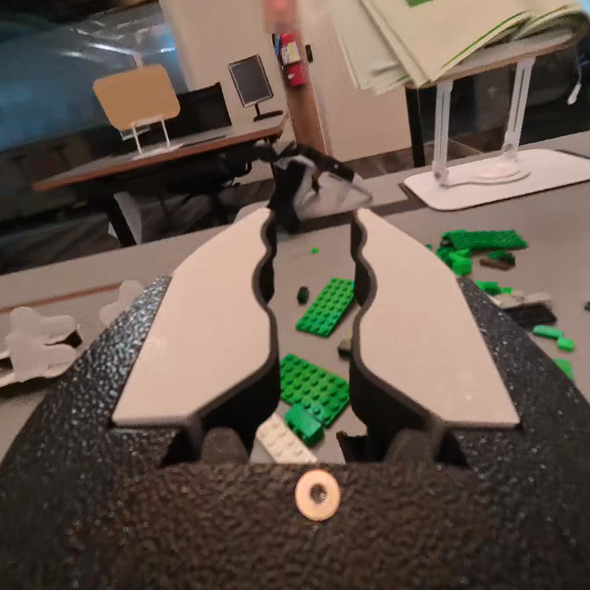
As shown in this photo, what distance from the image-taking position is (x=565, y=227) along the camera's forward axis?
0.337 meters

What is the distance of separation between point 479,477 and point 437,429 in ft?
0.036

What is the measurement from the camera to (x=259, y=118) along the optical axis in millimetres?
2185

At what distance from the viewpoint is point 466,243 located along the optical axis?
338 mm

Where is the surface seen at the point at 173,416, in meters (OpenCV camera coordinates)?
(-0.020, 0.020, 0.068)

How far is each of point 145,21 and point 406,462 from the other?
14.563 feet

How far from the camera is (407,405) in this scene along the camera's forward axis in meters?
0.068

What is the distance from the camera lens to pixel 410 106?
1.446 m

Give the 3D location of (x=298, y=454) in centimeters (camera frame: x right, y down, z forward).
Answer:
(0.3, 8.2, 21.2)

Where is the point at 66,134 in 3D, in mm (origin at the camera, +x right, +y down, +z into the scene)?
(-2462, -1760, 3897)

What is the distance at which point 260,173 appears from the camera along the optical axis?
152.87 inches

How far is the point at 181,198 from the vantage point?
11.268 ft

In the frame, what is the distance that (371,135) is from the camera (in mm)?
3633

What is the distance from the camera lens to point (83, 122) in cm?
382.8

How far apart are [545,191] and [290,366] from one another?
37.6 centimetres
